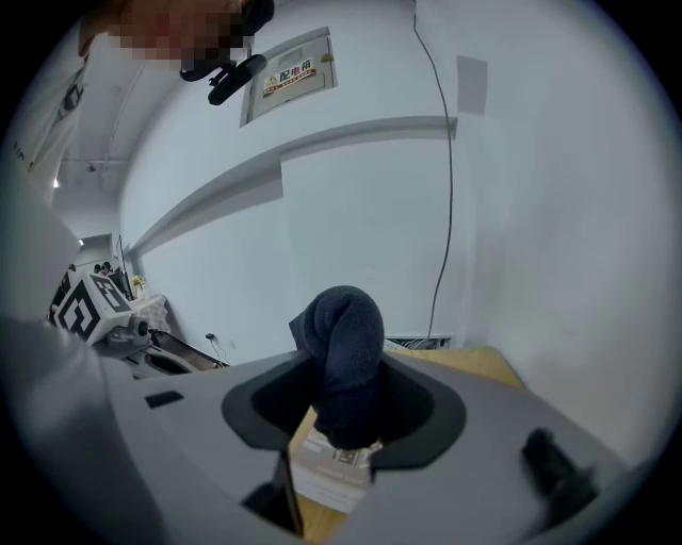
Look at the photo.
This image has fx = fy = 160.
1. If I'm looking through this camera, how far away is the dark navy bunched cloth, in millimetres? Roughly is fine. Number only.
88
